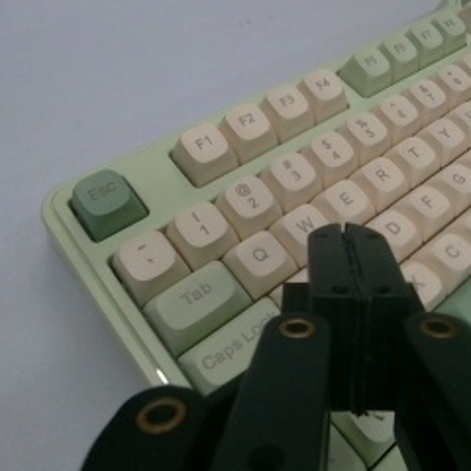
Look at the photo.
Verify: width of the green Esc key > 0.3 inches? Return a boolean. True
